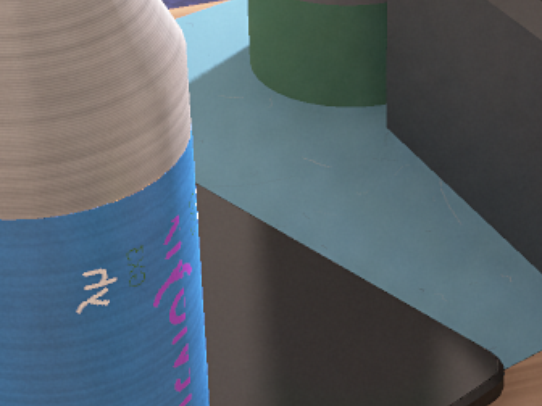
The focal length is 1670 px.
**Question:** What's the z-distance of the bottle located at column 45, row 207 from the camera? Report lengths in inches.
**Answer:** 12.8 inches

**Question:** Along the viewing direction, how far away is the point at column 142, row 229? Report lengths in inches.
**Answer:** 13.3 inches

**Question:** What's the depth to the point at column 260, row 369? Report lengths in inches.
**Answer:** 17.9 inches

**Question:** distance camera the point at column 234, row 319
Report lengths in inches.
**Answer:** 18.7 inches

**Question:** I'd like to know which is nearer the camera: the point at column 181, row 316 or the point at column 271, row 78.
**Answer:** The point at column 181, row 316

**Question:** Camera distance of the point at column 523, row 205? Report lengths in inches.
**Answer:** 19.8 inches

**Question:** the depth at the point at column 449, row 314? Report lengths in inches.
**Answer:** 19.2 inches

